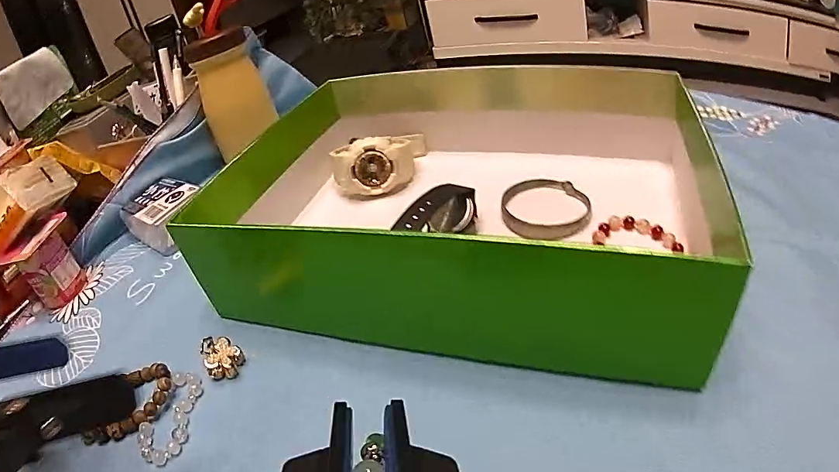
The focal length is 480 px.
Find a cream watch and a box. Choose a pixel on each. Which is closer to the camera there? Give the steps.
Cream watch: at (376, 166), depth ≈ 33.3 cm
Box: at (277, 250), depth ≈ 21.6 cm
Compare the depths: 21.6 < 33.3
Answer: box
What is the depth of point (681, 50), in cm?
129.6
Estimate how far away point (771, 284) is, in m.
0.195
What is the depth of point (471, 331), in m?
0.203
